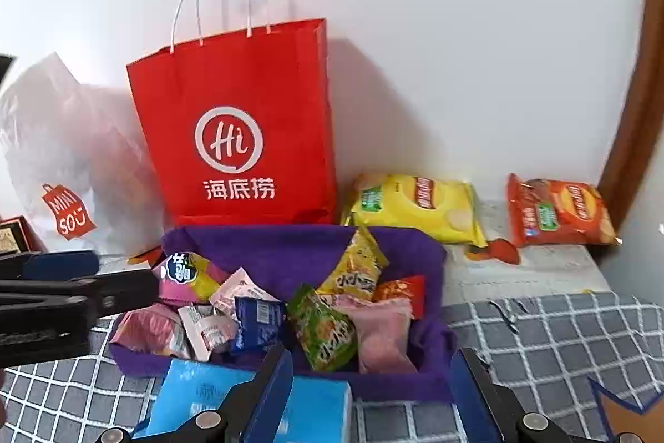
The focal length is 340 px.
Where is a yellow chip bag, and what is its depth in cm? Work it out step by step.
Position in the image: (437, 208)
Edge pixels: (355, 200), (474, 215)
Size in the image = sqrt((474 - 355)^2 + (215 - 200)^2) = 120 px
True size ≈ 16.2 cm
Distance from the camera = focal length * true size / size in the image = 340 * 16.2 / 120 = 45.9 cm
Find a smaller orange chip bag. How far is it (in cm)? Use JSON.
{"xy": [548, 211], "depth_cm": 44.8}
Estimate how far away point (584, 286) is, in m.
0.398
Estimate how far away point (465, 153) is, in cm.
47.7
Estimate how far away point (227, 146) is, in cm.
34.6
